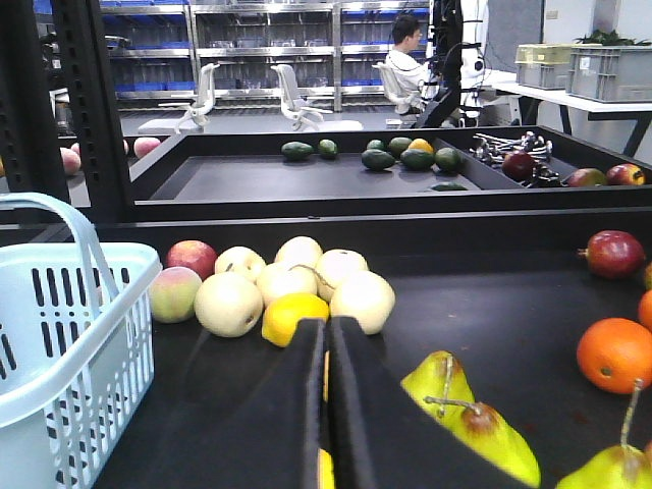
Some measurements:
Prompt: If a robot asked for the item further right, in the camera's view, chose wrongly, which did it take, the apple near [227, 300] or the pear near [440, 377]?
Response: the apple

Prompt: Scanning the image like a line of Arabic text, which would you come to first, the pear near [440, 377] or the apple near [227, 300]?
Response: the pear

